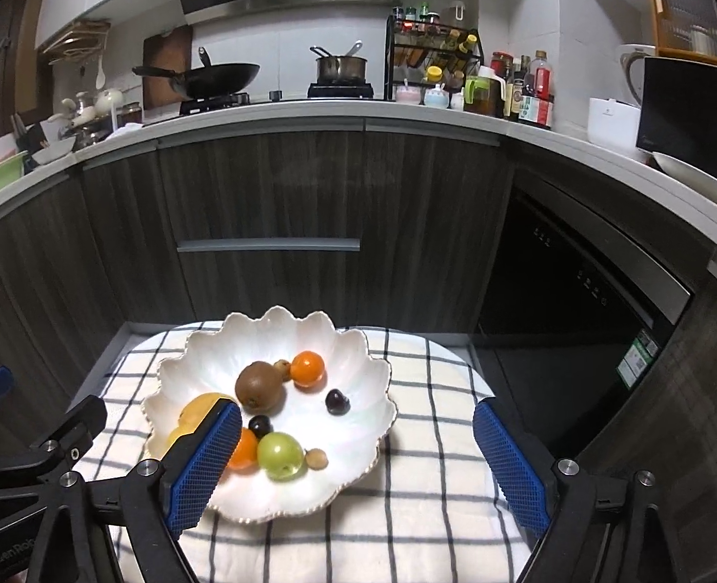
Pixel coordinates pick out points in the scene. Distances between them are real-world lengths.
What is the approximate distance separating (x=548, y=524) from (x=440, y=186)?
2.746ft

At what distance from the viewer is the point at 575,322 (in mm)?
490

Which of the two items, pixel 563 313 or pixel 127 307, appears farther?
pixel 127 307

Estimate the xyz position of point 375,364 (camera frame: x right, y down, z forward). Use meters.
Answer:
(0.019, 0.085, 0.360)

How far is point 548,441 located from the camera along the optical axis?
531 mm

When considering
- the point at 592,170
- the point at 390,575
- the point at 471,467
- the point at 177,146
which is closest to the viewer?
the point at 390,575

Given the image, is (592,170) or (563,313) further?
(563,313)

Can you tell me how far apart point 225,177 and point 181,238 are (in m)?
0.26

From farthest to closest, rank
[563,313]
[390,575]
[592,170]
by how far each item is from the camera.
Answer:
1. [563,313]
2. [592,170]
3. [390,575]

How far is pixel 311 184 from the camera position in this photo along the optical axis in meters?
0.80

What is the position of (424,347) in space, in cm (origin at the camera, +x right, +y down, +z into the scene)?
(10.1, 8.4, 47.1)

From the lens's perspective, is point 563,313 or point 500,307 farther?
point 500,307

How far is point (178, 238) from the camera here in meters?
0.88

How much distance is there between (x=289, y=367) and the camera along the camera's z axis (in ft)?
1.29

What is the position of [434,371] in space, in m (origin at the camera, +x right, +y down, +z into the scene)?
(0.108, 0.112, 0.429)

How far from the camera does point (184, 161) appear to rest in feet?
2.43

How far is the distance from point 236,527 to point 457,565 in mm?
226

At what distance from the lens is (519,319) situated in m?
0.72

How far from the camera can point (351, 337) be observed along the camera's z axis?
395 millimetres

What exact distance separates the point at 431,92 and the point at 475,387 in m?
0.93

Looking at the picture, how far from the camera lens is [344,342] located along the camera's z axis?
40.0 cm

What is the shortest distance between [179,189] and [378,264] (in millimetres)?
639
